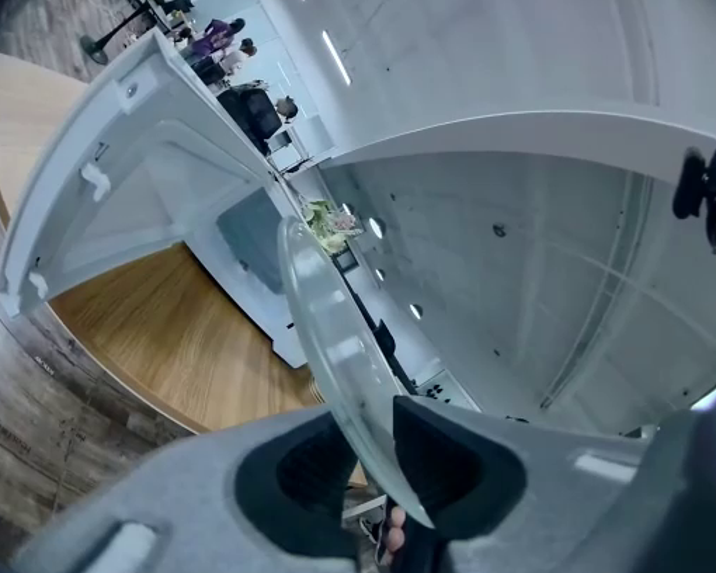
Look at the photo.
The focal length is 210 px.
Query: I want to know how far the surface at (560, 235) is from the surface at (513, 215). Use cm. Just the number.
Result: 69.9
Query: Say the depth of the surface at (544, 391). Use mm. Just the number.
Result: 3378
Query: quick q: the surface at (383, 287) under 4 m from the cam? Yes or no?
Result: no
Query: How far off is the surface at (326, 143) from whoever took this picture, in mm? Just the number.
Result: 4590
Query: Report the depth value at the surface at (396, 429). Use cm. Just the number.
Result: 9.0
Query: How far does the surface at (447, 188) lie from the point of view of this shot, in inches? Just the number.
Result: 125.9
